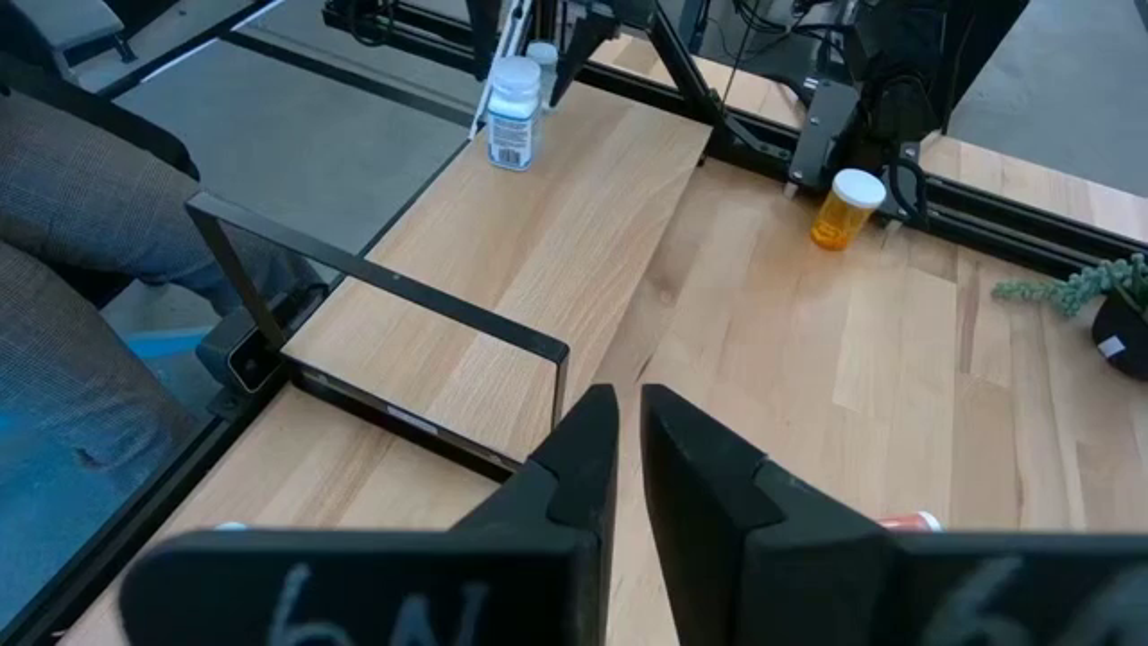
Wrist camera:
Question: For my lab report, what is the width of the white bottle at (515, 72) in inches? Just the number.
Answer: 1.6

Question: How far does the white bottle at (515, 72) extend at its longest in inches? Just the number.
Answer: 3.6

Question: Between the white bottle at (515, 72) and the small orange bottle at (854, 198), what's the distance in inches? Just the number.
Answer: 12.3

